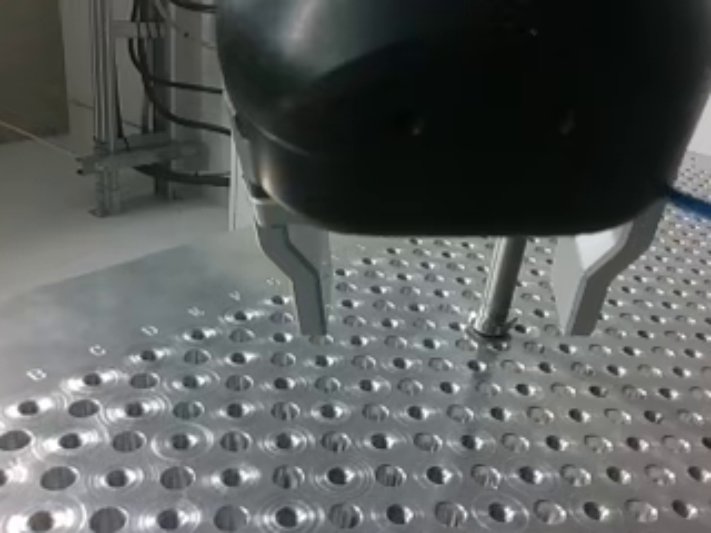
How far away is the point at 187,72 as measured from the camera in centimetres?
198.6

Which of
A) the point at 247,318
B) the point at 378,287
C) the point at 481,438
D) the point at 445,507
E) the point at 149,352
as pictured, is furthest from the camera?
the point at 378,287

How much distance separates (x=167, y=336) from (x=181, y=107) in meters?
1.902

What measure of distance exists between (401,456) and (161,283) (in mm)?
127

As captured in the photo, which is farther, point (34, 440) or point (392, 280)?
point (392, 280)

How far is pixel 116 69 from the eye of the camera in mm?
1867

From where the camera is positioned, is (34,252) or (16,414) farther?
(34,252)

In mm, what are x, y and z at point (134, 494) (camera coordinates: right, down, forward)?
(-55, 57, 171)

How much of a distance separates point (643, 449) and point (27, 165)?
2374 millimetres

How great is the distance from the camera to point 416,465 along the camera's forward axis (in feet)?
0.632

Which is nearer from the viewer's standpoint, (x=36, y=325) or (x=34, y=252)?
(x=36, y=325)

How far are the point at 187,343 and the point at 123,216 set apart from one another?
6.028 ft

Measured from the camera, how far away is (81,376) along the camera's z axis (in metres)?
0.212

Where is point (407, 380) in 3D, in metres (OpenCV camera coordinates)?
(0.018, 0.040, 0.232)

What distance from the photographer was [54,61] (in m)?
2.445

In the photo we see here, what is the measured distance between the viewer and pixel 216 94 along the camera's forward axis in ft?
6.472

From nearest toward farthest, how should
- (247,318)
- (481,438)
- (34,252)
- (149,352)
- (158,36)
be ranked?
(481,438)
(149,352)
(247,318)
(34,252)
(158,36)

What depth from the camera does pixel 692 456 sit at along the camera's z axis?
0.694 feet

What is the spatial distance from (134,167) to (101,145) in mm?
104

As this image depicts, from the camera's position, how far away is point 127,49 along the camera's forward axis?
1908 millimetres

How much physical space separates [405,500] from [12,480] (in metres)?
0.099

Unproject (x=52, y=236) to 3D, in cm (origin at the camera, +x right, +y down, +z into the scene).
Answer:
(-78.1, -7.6, 180.7)

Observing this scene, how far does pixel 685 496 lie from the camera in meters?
0.193
